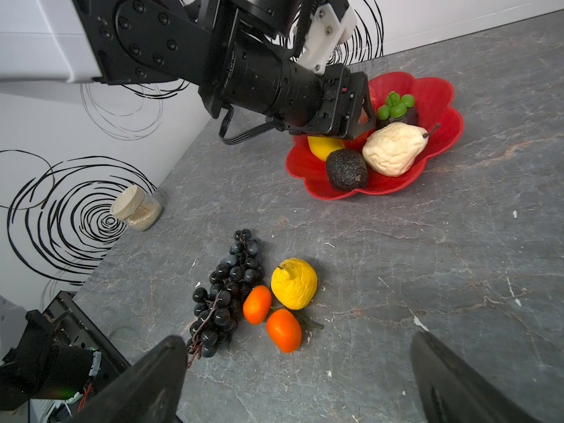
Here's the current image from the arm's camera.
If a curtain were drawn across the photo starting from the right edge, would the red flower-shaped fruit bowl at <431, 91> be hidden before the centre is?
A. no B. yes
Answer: B. yes
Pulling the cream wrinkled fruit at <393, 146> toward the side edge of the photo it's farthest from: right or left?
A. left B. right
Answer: A. left
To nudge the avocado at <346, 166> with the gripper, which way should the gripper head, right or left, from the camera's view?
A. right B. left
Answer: A. right
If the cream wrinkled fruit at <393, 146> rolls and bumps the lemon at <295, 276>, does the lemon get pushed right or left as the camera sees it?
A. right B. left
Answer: B. left
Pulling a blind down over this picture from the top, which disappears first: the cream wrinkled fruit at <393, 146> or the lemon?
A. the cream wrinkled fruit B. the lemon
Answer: A. the cream wrinkled fruit
